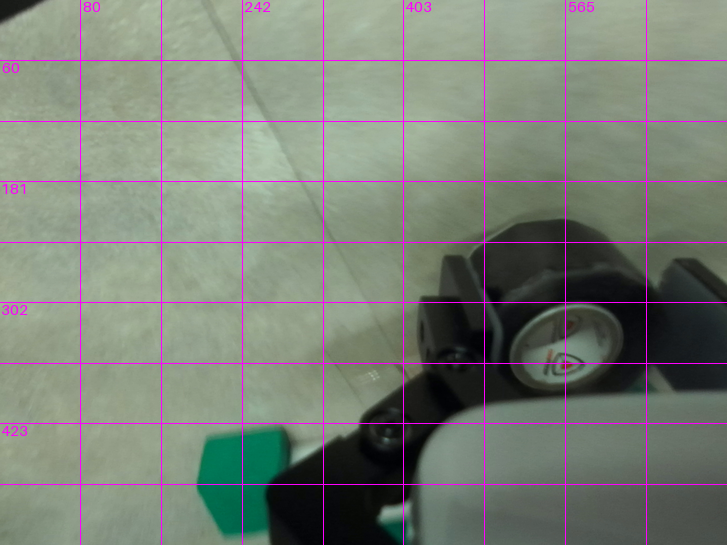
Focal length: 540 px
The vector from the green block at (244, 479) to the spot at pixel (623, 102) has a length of 19.8 cm.
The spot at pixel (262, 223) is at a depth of 18.5 cm.
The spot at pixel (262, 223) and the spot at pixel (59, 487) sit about 18.5 cm from each other.
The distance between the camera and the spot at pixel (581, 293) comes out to 14.7 cm.
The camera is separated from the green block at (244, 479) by 22.4 cm.
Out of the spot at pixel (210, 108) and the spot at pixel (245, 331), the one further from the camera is the spot at pixel (245, 331).
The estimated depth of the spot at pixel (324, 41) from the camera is 15.3 cm.
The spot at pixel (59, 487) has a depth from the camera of 26.0 cm.
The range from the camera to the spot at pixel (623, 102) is 17.0 cm.
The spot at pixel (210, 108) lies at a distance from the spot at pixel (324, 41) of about 4.0 cm.
